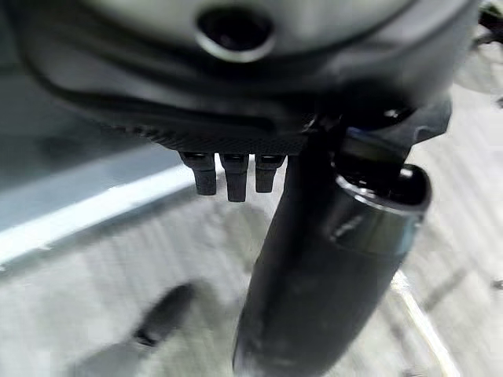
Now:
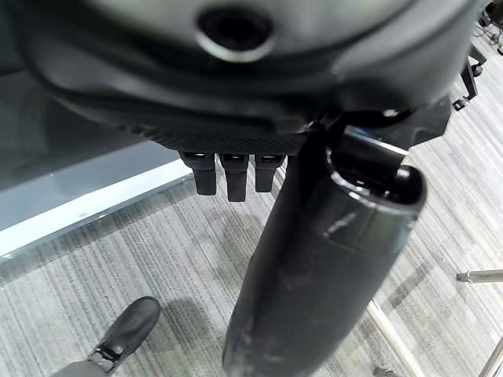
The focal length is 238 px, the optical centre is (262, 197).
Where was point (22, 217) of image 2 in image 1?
[67, 201]
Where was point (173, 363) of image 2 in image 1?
[203, 350]
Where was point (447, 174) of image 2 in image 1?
[488, 176]
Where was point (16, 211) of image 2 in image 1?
[62, 195]
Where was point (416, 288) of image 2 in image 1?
[449, 294]
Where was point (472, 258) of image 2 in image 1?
out of view
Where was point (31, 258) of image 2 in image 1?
[69, 240]
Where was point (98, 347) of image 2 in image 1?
[135, 333]
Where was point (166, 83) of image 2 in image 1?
on the gripper
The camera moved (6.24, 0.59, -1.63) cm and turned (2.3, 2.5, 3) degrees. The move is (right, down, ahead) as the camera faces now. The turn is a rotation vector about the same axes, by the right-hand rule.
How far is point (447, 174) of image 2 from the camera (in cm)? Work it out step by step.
Match in image 1: (488, 176)
Lens distortion: small
With the camera's turn undone = (488, 176) rotated by (-2.3, -2.5, -3) degrees = (467, 175)
Disparity in x = 467 - 447 = 20 px
Pixels from centre = 467 - 262 = 205 px
Depth = (focal length × move right - pixels from centre × move ahead) / disparity = (238 × 6.24 - 205 × (-1.63)) / 20 = (1485.12 - (-334.15)) / 20 = 1819.27 / 20 = 91.0 cm
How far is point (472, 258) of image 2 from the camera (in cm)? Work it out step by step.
Match in image 1: out of view, so can't triangulate
Depth ≈ 79.1 cm
